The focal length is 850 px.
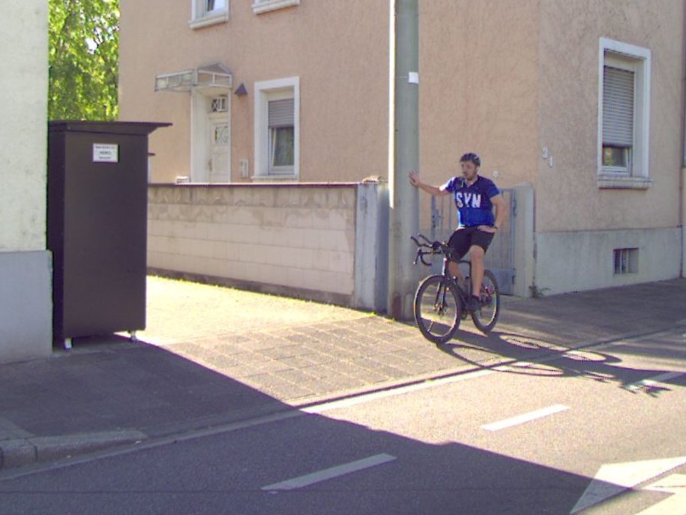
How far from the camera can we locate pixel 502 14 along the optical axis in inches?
499

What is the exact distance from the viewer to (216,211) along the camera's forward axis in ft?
39.9

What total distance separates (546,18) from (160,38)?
988cm

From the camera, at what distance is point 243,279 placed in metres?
11.8

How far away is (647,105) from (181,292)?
8.68m

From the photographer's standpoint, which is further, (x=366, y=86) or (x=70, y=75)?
(x=70, y=75)

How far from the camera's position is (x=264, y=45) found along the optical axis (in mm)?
16397

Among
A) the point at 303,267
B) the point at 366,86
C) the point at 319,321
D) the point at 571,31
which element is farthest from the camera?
the point at 366,86

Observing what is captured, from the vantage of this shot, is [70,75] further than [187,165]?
Yes

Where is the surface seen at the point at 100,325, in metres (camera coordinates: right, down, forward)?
(-2.19, 0.59, 7.47)

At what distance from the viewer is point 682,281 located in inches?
570

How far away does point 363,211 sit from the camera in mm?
10097

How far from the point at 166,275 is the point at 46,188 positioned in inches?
233

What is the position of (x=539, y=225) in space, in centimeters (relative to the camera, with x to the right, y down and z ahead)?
(277, -46, 1248)

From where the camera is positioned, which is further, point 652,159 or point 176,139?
point 176,139

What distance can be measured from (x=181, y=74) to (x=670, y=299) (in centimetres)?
985

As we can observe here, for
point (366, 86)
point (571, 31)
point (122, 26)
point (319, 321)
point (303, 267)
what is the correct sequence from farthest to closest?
point (122, 26), point (366, 86), point (571, 31), point (303, 267), point (319, 321)

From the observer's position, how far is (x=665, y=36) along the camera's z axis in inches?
585

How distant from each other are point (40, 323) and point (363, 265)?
14.0 ft

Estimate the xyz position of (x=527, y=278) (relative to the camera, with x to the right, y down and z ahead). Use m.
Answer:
(2.58, 0.27, 12.37)

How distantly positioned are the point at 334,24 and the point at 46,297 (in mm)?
9452

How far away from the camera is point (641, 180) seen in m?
14.4

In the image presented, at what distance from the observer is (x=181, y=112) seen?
1849 cm
